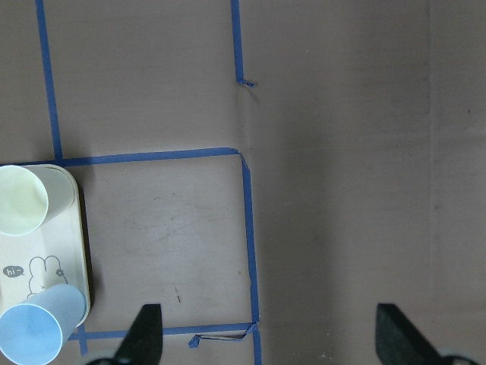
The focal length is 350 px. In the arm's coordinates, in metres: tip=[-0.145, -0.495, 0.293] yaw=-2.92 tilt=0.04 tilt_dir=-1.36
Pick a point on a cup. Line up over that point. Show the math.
Cup: at (36, 326)
Going straight down, the gripper lands at: (256, 210)
Gap right in the picture ≈ -0.285 m
Gap up in the picture ≈ -0.140 m
Picture right, in the arm's axes = (cos(yaw), sin(yaw)) = (cos(-2.92), sin(-2.92)) = (-0.976, -0.220)
Picture up, in the arm's axes = (-sin(yaw), cos(yaw)) = (0.220, -0.976)
Move = gap right × picture right + gap up × picture up = -0.285 × (-0.976, -0.220) + (-0.140) × (0.220, -0.976) = (0.247, 0.199) m
New position = tip + move = (-0.145, -0.495) + (0.247, 0.199) = (0.102, -0.296) m
Distance to move = √(0.247² + 0.199²) = 0.317 m
Lined up before the move (within 0.02 m)? 0.317 ≥ 0.02, so no
